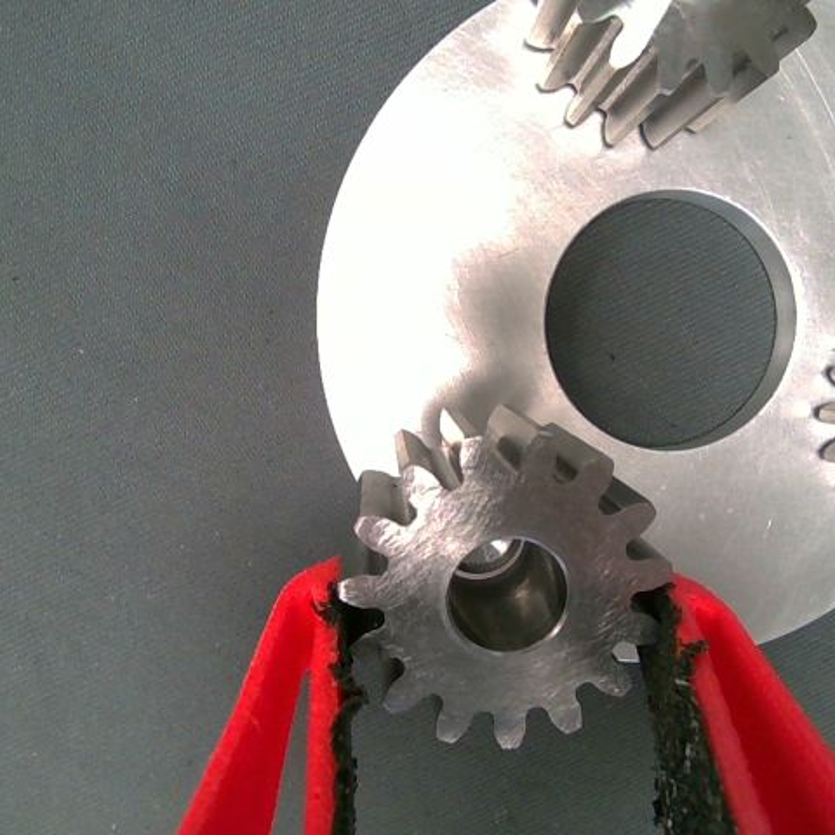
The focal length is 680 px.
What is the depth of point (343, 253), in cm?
12.4
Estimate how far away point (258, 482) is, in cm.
13.3
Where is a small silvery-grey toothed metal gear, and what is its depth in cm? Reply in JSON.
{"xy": [663, 65], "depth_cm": 10.2}
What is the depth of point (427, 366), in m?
0.13
